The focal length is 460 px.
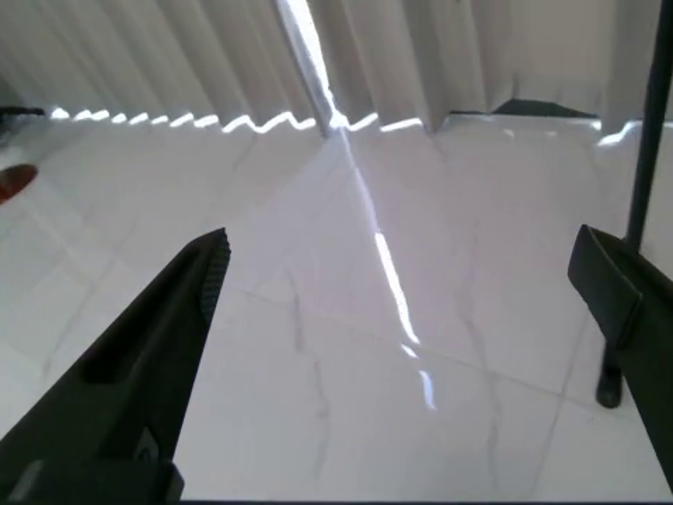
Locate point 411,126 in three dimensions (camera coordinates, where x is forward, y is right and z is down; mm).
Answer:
(1563, 260, -431)

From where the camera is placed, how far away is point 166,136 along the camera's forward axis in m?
2.091

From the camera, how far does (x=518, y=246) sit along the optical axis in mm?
1076

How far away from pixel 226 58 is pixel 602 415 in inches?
63.85

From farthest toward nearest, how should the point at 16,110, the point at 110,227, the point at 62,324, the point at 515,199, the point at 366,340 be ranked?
the point at 16,110 > the point at 110,227 > the point at 62,324 > the point at 515,199 > the point at 366,340

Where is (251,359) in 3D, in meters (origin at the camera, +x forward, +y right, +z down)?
(1.064, -0.193, 0.247)

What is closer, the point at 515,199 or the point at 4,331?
the point at 515,199

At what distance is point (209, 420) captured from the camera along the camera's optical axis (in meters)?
0.979

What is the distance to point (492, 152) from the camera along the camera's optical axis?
135.5 centimetres

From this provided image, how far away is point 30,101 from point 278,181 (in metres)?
2.114

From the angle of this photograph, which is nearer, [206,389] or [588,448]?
[588,448]

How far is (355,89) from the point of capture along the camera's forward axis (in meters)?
1.536

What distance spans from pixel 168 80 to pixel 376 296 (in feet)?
4.964

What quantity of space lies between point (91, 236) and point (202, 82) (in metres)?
0.746

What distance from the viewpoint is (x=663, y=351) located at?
6.21 inches

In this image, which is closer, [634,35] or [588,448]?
[588,448]

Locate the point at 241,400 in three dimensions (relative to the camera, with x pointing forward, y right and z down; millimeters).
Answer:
(990, -200, 317)

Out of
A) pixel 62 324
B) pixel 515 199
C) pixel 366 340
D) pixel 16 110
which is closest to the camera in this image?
pixel 366 340

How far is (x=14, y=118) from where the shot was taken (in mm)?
2924

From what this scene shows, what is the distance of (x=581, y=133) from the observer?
4.224ft

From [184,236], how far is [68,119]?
1695 millimetres

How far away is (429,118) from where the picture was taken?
1.481m

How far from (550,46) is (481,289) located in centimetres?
79.2
